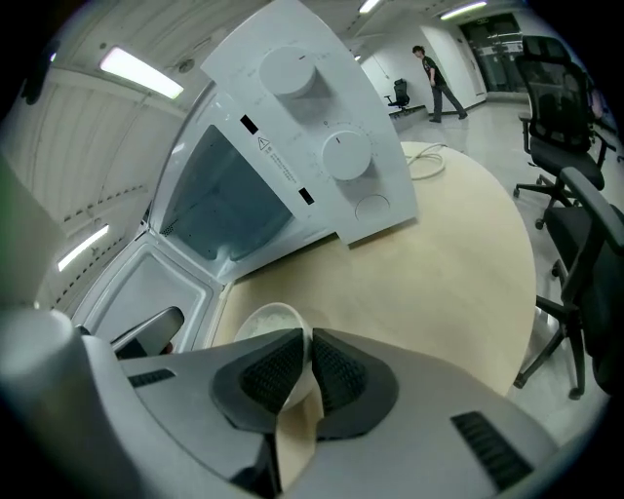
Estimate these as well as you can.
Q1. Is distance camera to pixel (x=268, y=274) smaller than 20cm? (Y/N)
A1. N

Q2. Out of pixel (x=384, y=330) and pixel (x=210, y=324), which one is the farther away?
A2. pixel (x=210, y=324)

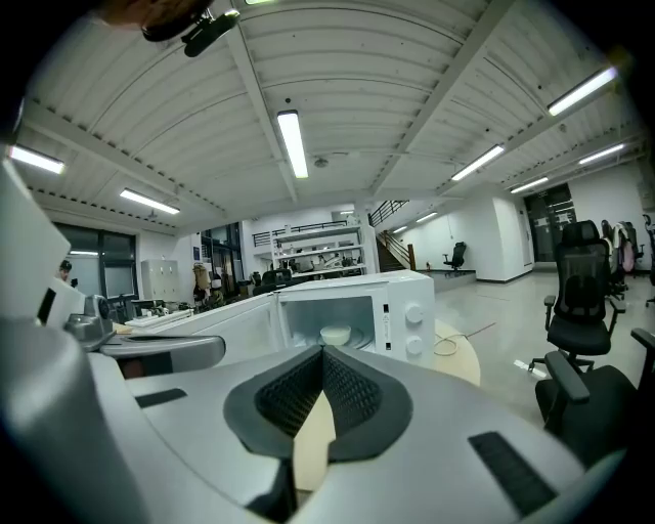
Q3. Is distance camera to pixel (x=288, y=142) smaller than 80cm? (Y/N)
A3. N

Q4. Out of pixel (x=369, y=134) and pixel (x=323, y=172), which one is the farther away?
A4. pixel (x=323, y=172)

